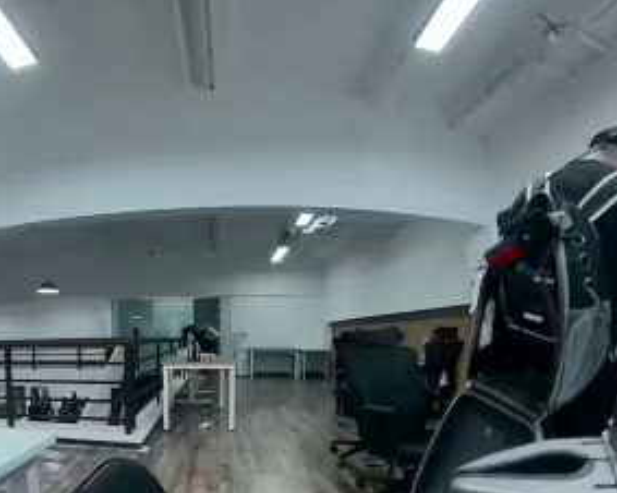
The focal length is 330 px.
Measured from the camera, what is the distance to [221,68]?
3.374 m

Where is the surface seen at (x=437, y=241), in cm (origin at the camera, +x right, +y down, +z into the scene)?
(176.2, -12.7, 494.1)

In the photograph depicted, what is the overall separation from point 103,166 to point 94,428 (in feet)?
9.077

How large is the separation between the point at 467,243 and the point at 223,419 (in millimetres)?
3685

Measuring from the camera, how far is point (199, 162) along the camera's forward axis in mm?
3232

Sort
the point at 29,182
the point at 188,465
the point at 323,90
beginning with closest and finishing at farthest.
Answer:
the point at 188,465, the point at 29,182, the point at 323,90

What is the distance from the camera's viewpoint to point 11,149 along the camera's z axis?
280.3 cm

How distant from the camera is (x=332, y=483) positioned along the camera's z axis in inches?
80.88

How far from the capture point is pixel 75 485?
138.6 cm

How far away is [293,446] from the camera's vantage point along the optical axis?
9.214 feet

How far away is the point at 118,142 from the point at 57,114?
823 millimetres

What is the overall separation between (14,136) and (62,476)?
11.905ft

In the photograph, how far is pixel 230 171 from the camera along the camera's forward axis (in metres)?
3.280

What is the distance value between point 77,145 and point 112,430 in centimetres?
304.9

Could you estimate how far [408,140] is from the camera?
3.861 meters

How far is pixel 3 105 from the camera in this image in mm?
2802

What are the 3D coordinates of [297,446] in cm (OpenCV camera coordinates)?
(1.2, 184.2, 282.4)

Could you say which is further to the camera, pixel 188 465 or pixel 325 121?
pixel 325 121

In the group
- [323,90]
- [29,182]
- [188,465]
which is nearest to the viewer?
[188,465]

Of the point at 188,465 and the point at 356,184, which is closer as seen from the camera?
the point at 188,465

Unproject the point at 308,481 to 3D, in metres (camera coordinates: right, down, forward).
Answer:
(0.120, 1.629, 2.046)

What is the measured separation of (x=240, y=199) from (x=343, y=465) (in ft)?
8.306
